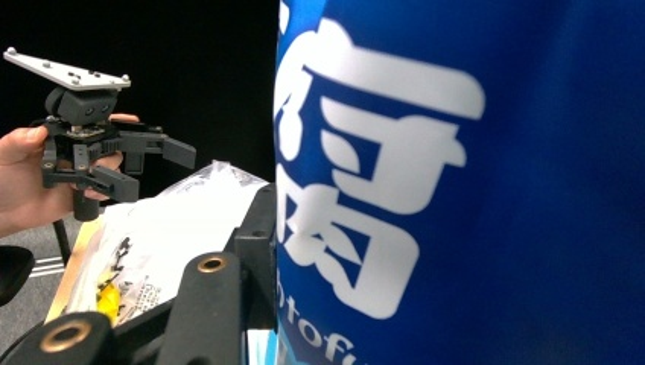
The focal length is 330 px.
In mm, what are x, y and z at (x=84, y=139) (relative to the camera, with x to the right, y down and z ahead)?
(-229, -43, 317)

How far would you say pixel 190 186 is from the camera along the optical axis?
1.325ft

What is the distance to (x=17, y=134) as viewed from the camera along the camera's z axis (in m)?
0.298

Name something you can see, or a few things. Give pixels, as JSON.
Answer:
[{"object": "pouch", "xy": [472, 183]}]

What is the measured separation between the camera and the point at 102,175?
0.279m

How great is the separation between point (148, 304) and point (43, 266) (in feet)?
3.955

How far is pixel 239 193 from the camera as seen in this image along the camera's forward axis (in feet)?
1.370

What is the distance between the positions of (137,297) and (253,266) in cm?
33.4

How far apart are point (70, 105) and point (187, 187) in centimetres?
14.3

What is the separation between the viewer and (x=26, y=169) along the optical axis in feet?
1.043

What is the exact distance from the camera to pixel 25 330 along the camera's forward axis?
100.0 centimetres

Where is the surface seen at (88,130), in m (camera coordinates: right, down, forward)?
(-0.229, -0.053, 0.324)

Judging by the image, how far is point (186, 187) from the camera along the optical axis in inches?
15.75

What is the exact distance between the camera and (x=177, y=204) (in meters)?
0.384
